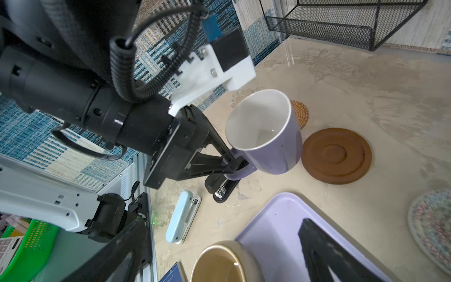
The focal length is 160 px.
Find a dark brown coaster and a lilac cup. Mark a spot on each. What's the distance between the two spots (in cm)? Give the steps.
Dark brown coaster: at (337, 155), depth ≈ 29.8 cm
Lilac cup: at (270, 147), depth ≈ 17.4 cm
Difference across the image ≈ 16.4 cm
Depth difference = 29.8 - 17.4 = 12.4 cm
Total distance = √(difference across the image² + depth difference²) = √(16.4² + 12.4²) = 20.6 cm
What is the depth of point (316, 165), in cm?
30.2
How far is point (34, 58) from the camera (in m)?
0.10
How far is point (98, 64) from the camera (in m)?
0.09
